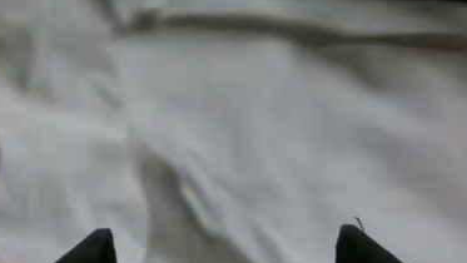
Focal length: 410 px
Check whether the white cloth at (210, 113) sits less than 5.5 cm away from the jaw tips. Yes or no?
No.

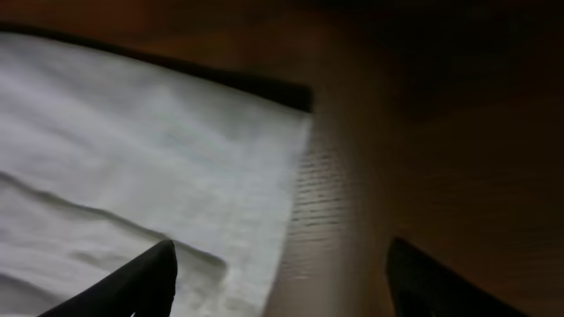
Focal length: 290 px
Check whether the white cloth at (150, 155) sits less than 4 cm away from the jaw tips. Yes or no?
No.

